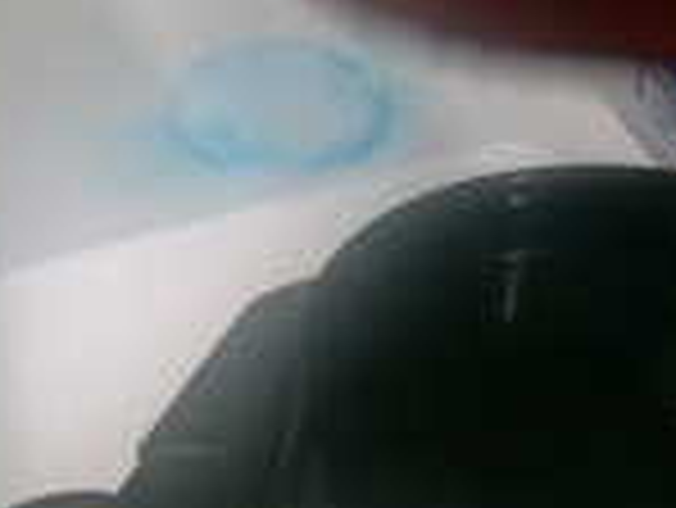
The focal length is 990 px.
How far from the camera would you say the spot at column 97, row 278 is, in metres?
Somewhere near 0.197 m.
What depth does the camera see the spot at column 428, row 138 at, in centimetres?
Close to 21.9 cm.
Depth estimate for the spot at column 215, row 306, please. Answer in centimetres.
It's roughly 19.0 cm from the lens.
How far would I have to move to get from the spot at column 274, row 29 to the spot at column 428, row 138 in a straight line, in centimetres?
That's roughly 5.3 cm.
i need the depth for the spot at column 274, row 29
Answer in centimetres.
Its depth is about 24.8 cm.
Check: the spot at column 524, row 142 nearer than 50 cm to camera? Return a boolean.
True
